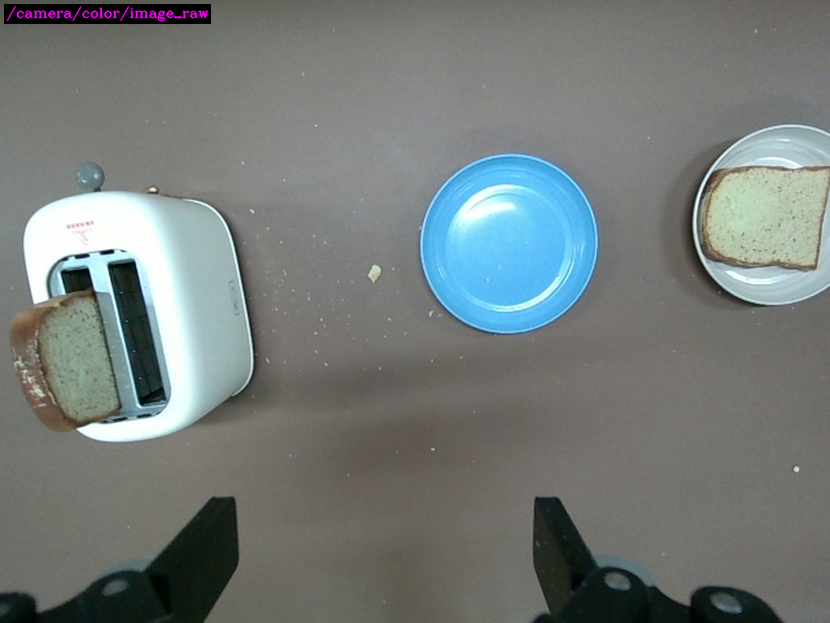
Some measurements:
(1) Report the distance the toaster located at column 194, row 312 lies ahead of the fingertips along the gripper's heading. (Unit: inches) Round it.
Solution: Approximately 12 in.
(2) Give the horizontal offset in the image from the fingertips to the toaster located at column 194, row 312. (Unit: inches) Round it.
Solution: That's 8 in left.
